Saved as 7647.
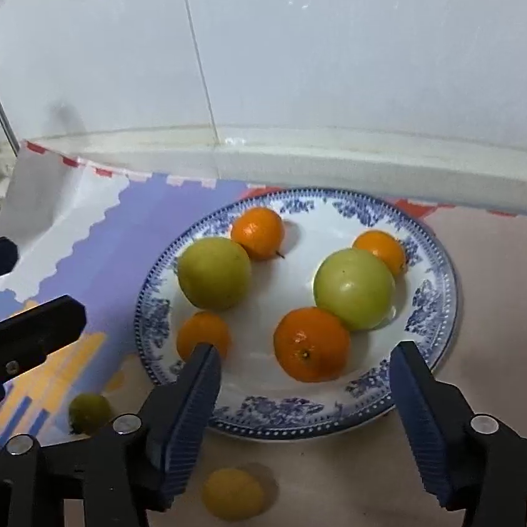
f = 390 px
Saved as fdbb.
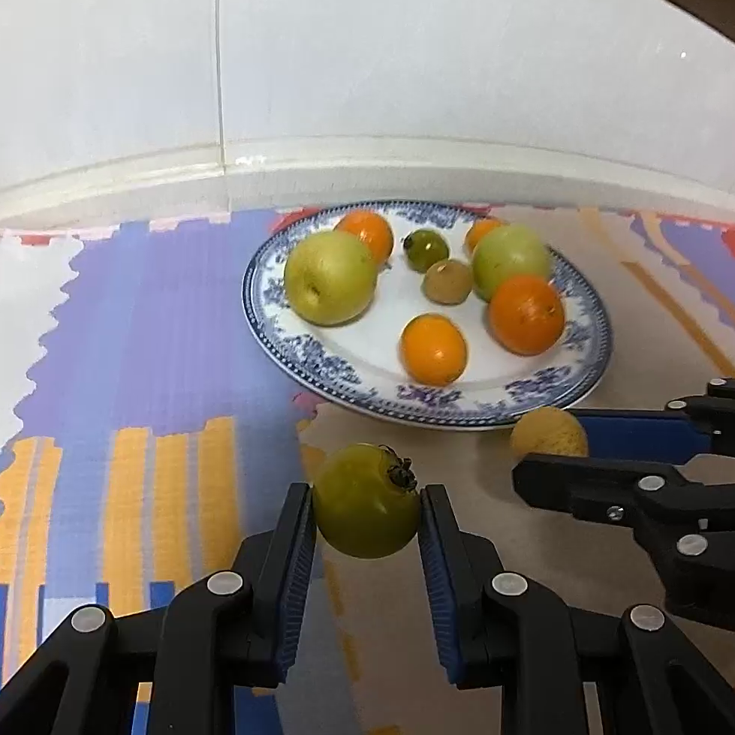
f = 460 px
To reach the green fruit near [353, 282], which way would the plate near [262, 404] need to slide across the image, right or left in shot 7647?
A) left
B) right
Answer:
B
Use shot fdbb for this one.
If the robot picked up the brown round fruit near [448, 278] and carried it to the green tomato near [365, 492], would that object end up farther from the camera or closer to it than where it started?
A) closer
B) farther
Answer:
A
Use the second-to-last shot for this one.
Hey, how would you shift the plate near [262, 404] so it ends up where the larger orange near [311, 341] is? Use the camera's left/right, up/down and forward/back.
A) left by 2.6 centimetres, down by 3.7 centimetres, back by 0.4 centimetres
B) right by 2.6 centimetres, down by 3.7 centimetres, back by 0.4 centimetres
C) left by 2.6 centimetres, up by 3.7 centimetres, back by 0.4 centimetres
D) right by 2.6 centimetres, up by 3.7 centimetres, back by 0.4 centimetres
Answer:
D
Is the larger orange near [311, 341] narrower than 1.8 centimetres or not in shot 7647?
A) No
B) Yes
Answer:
A
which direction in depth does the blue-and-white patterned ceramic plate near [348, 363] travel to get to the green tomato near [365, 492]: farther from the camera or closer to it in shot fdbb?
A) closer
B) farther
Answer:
A
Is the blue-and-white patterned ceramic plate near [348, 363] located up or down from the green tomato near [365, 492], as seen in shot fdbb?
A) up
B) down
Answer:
A
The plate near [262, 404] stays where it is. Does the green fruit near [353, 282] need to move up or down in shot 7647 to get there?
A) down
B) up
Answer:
A
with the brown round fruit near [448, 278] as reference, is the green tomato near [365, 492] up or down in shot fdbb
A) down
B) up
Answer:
A
